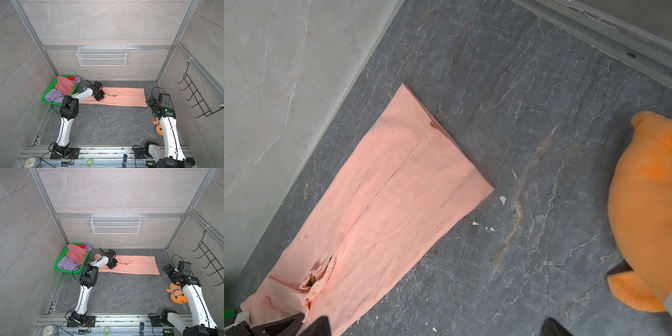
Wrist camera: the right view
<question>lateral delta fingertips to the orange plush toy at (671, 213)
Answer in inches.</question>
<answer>7.0 in to the right</answer>
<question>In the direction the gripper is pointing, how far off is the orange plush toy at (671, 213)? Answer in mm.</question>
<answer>roughly 83 mm</answer>
